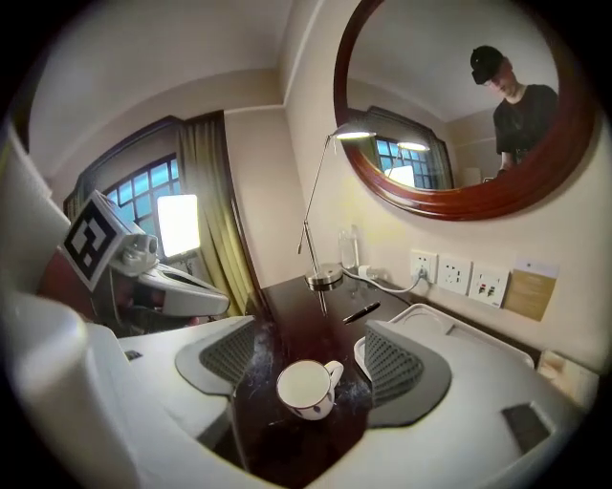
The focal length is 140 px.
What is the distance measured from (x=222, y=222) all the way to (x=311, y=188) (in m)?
0.81

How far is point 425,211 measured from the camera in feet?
1.00

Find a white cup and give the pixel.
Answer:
[308, 388]

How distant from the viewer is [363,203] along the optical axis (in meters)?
0.57

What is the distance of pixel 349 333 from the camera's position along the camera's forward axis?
12.93 inches

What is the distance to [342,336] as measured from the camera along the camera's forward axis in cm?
32.6

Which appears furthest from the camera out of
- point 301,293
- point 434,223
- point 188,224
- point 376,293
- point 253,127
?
point 253,127

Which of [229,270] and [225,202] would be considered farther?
[229,270]

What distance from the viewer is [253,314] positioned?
49.7cm

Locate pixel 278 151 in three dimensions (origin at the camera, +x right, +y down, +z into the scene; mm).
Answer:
(-268, -872, 1144)

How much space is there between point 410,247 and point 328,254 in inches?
26.73

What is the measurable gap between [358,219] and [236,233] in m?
0.99

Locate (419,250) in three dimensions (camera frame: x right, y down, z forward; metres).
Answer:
(0.336, 0.009, 0.373)

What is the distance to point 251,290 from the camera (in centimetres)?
126.0

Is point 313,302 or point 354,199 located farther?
point 354,199

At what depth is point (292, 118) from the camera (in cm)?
100.5

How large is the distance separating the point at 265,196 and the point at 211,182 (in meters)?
0.51

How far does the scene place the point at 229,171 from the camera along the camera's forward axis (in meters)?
1.04
